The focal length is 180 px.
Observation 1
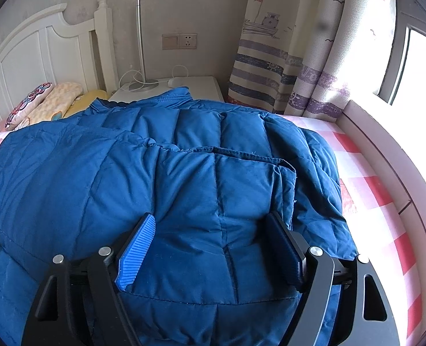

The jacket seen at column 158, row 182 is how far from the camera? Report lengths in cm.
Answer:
12.7 centimeters
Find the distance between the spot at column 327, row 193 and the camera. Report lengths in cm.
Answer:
12.4 centimeters
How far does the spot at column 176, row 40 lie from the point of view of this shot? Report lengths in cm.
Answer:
68.4 centimeters
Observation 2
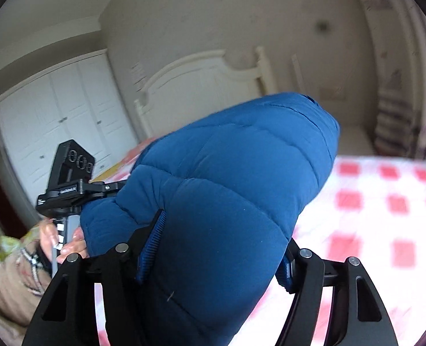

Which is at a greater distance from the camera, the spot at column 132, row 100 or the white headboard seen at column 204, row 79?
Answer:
The spot at column 132, row 100
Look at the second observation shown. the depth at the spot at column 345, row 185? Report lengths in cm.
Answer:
29.2 centimeters
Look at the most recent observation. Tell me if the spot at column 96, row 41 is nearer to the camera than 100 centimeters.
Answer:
No
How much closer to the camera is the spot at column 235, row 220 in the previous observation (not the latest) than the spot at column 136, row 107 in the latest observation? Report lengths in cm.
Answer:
165.2 centimeters
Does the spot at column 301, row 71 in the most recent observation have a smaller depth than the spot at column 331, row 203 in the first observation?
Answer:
No
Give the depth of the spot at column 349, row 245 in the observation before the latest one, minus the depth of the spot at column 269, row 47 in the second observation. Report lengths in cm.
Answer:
-72.6 centimeters
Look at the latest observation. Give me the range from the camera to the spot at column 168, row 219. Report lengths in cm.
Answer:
9.2 centimeters
